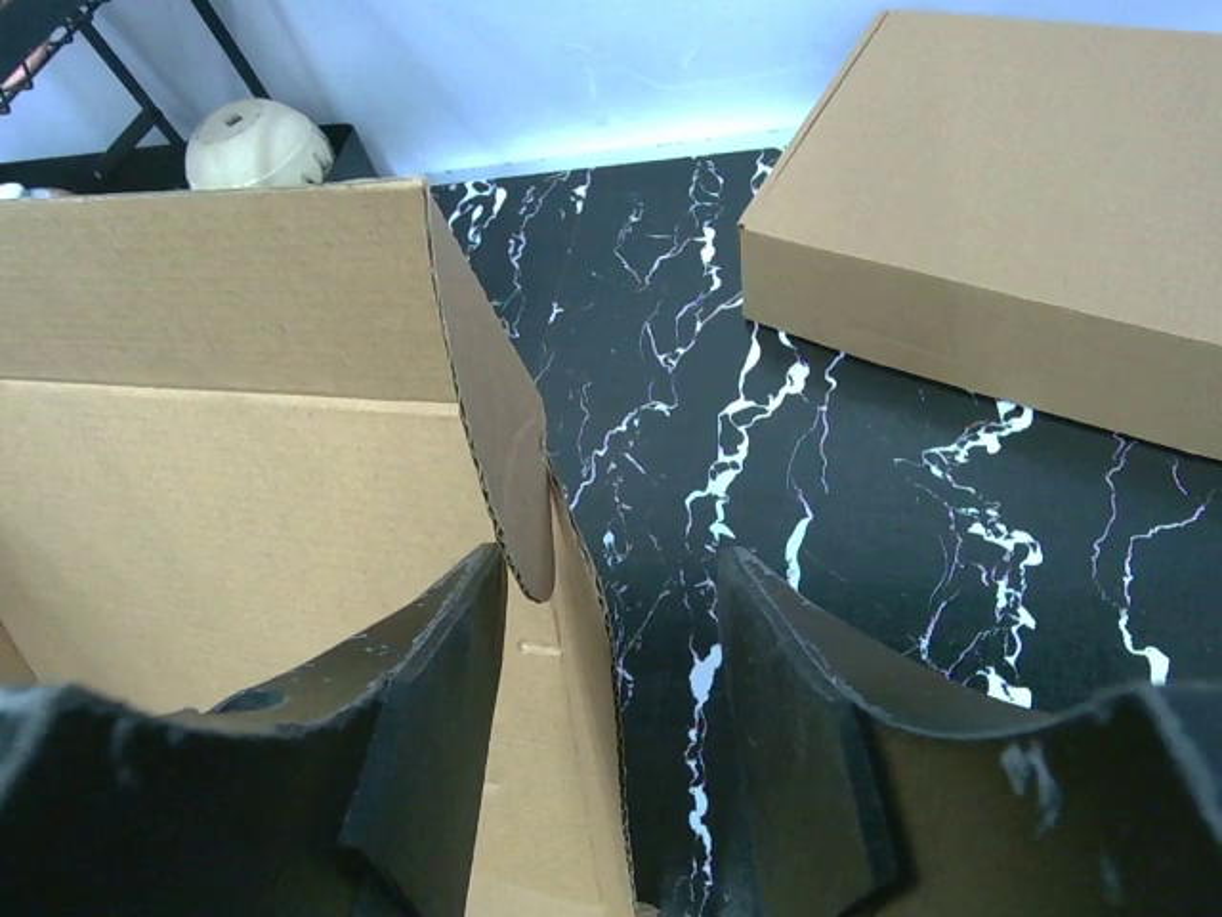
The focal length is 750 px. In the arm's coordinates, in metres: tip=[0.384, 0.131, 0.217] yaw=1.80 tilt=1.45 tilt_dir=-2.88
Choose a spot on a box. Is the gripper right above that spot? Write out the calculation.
Box: pixel (986, 218)
Spot straight below the gripper: (751, 763)
Gap right in the picture ≈ 0.139 m
Gap up in the picture ≈ 0.211 m
Picture right, in the arm's axes = (cos(yaw), sin(yaw)) = (cos(1.80), sin(1.80)) = (-0.227, 0.974)
Picture up, in the arm's axes = (-sin(yaw), cos(yaw)) = (-0.974, -0.227)
Move = gap right × picture right + gap up × picture up = 0.139 × (-0.227, 0.974) + 0.211 × (-0.974, -0.227) = (-0.237, 0.087) m
Goal = tip + move = (0.384, 0.131) + (-0.237, 0.087) = (0.147, 0.218) m
Length of the move = √((-0.237)² + 0.087²) = 0.252 m
Lined up (within 0.02 m)? 0.252 ≥ 0.02, so no
